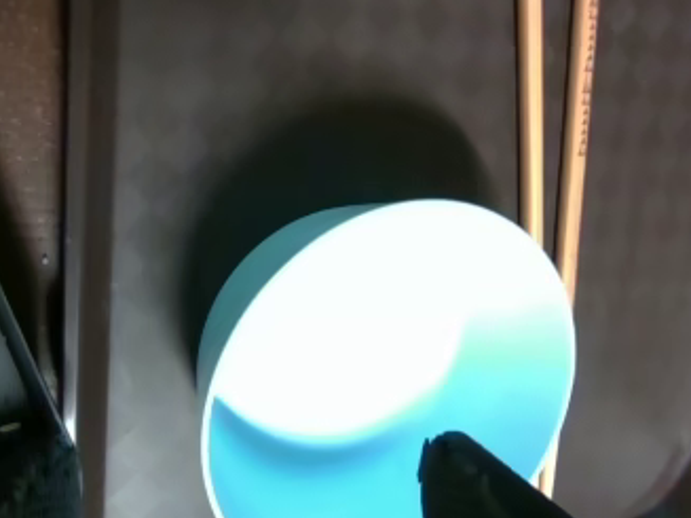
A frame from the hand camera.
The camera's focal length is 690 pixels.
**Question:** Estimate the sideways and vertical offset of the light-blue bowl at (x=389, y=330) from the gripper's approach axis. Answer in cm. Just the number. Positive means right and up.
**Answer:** [5.0, -6.6]

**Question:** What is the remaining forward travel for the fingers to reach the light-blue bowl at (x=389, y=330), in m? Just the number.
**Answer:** 0.127

